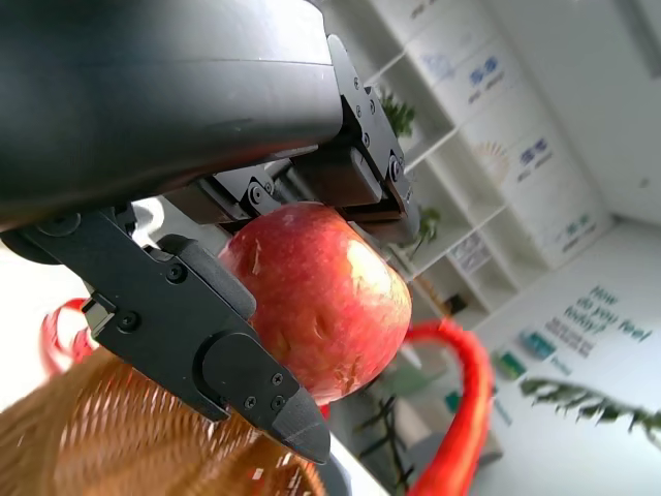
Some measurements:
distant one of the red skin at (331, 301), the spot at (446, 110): The spot at (446, 110).
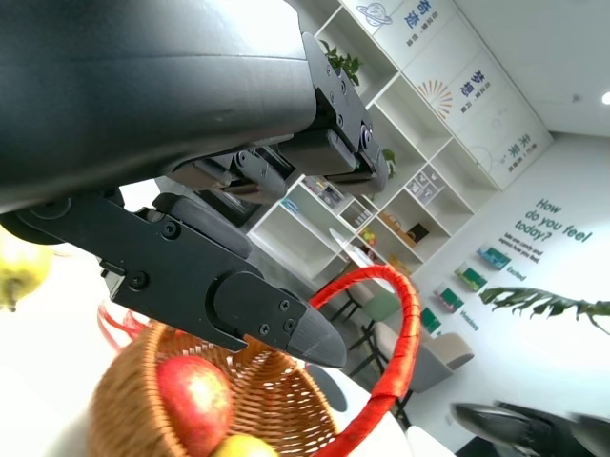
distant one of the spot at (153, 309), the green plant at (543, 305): The green plant at (543, 305).
